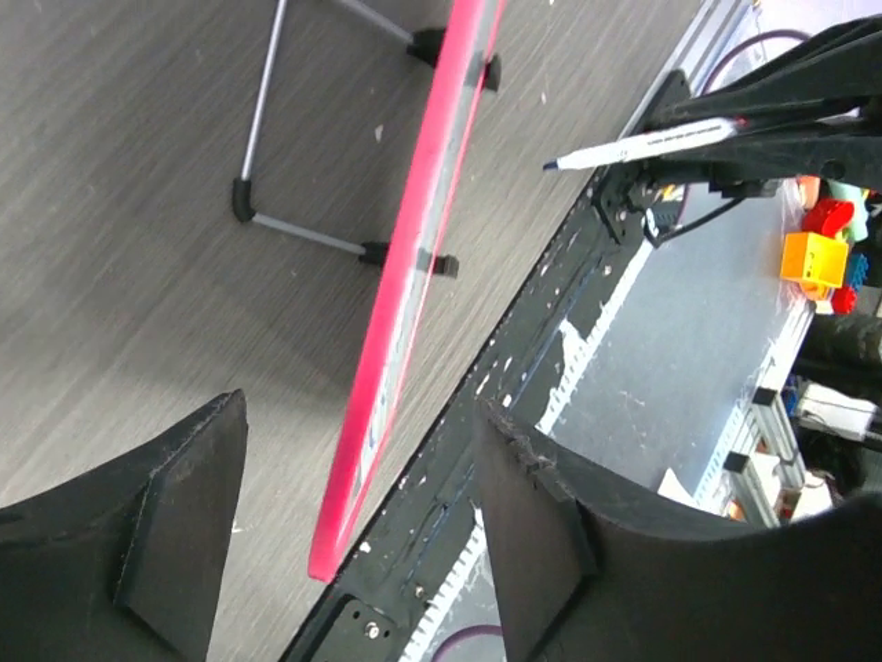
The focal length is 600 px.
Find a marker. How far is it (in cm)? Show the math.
Pixel: (696, 134)
Edges: (543, 168), (741, 124)
Apparent span = sqrt((741 - 543)^2 + (168 - 124)^2) = 203 px
True span ≈ 8.4 cm
Depth = focal length * true span / apparent span = 600 * 8.4 / 203 = 24.8 cm
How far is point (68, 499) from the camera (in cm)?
8.2
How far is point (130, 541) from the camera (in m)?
0.08
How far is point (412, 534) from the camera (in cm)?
47.8
